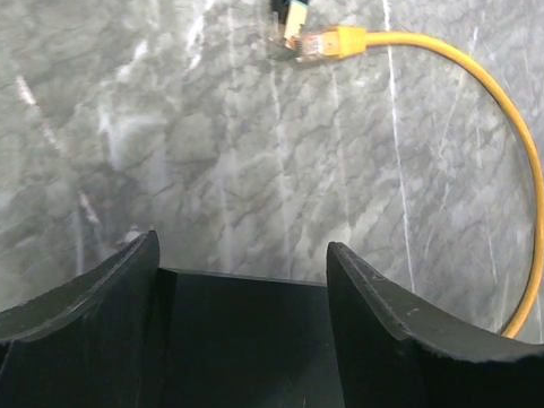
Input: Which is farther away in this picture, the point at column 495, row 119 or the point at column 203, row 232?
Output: The point at column 495, row 119
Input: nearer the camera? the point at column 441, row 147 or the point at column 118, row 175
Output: The point at column 118, row 175
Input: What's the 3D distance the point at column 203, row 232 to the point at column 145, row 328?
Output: 48 mm
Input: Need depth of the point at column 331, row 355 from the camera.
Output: 168 mm
